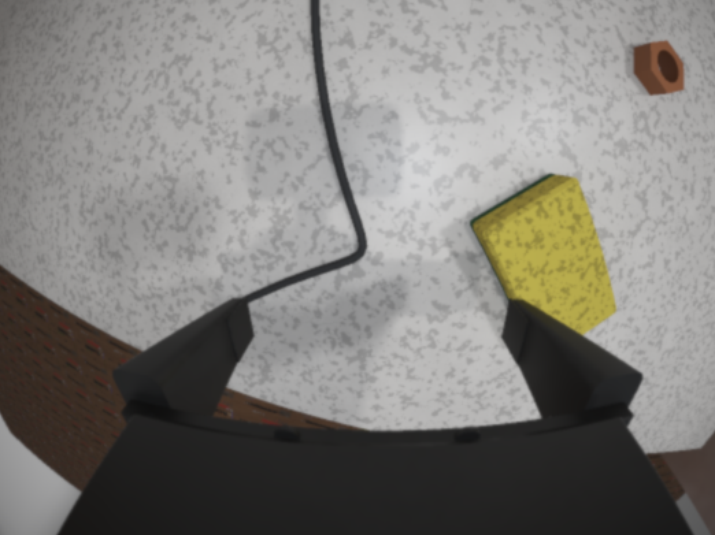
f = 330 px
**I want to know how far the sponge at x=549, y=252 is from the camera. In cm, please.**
14 centimeters.

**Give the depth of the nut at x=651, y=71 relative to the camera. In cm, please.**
10 centimeters.

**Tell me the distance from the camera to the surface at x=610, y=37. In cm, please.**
11 centimeters.

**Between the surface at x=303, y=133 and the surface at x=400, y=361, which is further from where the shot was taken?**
The surface at x=400, y=361.

